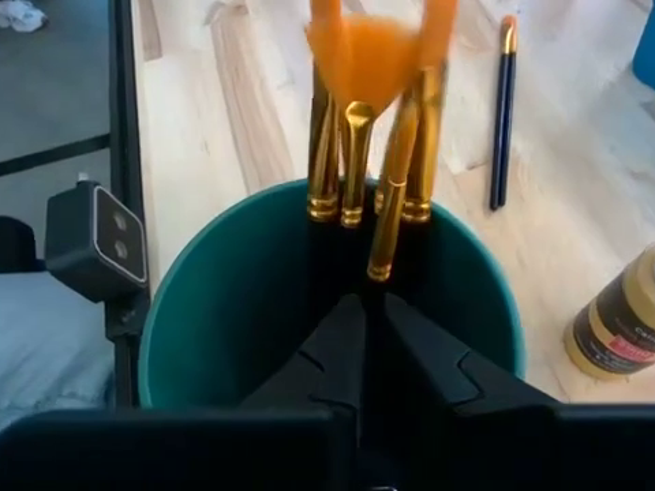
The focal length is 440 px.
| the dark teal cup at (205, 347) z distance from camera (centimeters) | 12.8 |
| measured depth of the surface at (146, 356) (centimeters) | 10.2 |
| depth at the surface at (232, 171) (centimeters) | 28.5 |
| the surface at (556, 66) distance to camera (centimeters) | 29.7 |
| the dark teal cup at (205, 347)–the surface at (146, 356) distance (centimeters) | 2.7 |
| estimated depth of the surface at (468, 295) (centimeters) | 11.3 |
